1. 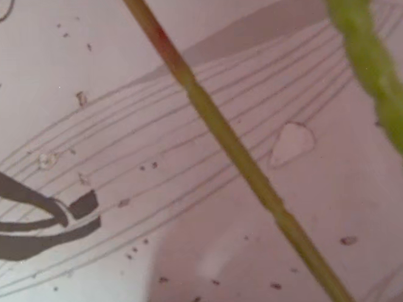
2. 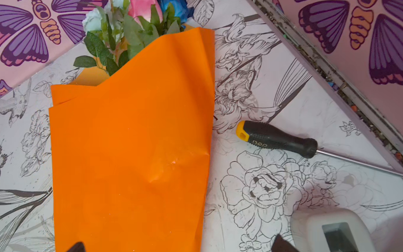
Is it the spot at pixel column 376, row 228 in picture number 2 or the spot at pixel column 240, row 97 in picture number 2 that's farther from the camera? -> spot at pixel column 240, row 97 in picture number 2
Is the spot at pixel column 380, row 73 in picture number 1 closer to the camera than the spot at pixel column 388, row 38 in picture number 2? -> yes
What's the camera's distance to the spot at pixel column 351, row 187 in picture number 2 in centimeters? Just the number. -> 25.5
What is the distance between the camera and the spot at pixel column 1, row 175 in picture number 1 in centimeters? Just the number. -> 11.2
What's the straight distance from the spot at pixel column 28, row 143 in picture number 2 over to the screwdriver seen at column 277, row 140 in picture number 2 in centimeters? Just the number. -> 46.3
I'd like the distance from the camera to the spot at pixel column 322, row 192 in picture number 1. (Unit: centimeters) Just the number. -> 9.4
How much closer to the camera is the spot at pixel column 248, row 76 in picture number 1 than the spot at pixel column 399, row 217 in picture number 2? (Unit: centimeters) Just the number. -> 14.4
